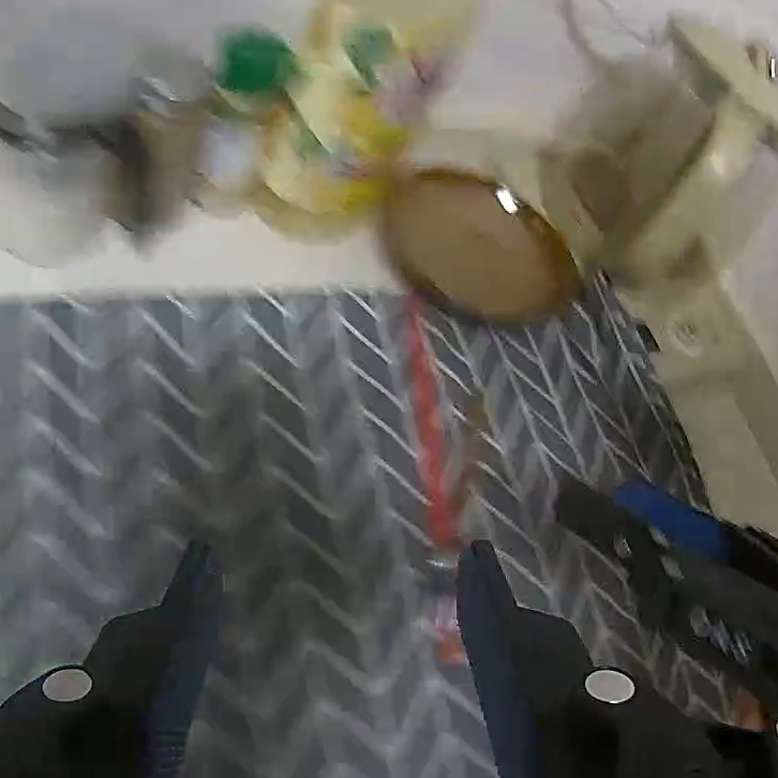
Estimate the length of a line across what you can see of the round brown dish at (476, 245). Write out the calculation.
Physical size ≈ 13.9 cm
Edge pixels: (388, 200), (572, 303)
Size in pixels = √((572 - 388)² + (303 - 200)²) = 211 px
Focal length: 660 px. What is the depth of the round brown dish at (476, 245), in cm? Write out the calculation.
Depth = focal length · physical size / size in pixels = 660 · 13.9 / 211 = 43.5 cm
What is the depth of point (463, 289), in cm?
42.1
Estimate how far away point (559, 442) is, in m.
0.391
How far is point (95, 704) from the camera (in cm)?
7.2
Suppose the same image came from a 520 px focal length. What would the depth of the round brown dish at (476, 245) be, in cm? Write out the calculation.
Depth = focal length · physical size / size in pixels = 520 · 13.9 / 211 = 34.3 cm
